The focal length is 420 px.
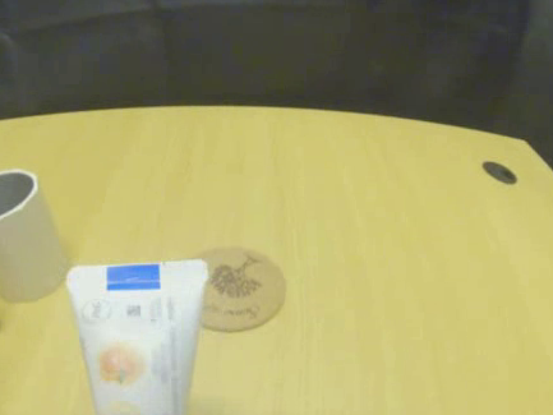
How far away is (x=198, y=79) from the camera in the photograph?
2.245ft

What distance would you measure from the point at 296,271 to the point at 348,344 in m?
0.09

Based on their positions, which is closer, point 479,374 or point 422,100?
point 479,374

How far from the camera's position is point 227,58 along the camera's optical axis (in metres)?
0.66

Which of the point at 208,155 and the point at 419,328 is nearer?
the point at 419,328

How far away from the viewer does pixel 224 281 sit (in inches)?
13.10

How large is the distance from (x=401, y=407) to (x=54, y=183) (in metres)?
0.47

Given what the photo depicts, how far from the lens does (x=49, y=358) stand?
0.812 feet

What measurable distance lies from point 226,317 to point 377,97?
548 mm

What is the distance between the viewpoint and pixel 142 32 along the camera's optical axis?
0.63 meters

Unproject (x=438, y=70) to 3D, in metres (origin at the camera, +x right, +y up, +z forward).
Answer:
(0.302, 0.276, 0.646)

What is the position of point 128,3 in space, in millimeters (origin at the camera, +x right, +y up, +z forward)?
(-210, 410, 592)

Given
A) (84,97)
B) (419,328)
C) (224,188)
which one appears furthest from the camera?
(84,97)

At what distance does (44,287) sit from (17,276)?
3.0 cm

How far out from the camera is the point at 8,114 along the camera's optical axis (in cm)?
69.4

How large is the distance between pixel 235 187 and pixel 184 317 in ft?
1.22

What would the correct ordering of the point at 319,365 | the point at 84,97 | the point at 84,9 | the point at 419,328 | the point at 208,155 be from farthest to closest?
the point at 84,97, the point at 84,9, the point at 208,155, the point at 419,328, the point at 319,365

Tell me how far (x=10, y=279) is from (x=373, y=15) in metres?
0.66

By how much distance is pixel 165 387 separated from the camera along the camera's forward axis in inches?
3.67

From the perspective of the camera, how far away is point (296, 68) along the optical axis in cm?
66.7

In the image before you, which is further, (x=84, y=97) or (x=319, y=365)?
(x=84, y=97)

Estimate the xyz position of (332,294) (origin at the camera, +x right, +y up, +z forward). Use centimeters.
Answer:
(4.9, -7.9, 33.4)

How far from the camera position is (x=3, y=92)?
0.66m
